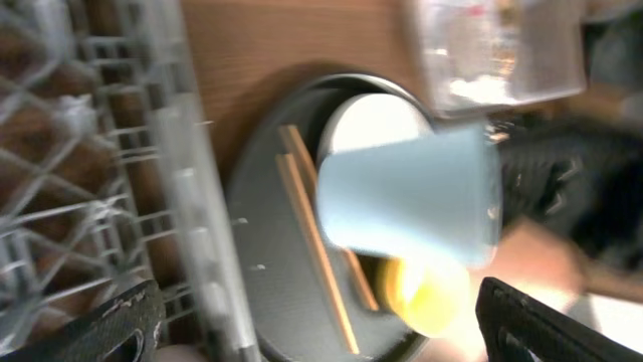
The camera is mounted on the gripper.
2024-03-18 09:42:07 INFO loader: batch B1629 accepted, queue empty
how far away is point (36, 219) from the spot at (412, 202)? 242 millimetres
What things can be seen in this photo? There is a rack with a criss-cross grid, a dark round plate, a pair of thin sticks, a pale blue object, a white round object, a yellow object and the dark tips of a gripper.
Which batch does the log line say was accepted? The log line says batch B1629 was accepted.
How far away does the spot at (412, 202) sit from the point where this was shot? 149 millimetres
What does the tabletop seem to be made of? It seems to be made of wood.
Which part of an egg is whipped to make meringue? The egg white
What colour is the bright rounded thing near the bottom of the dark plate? It is yellow.
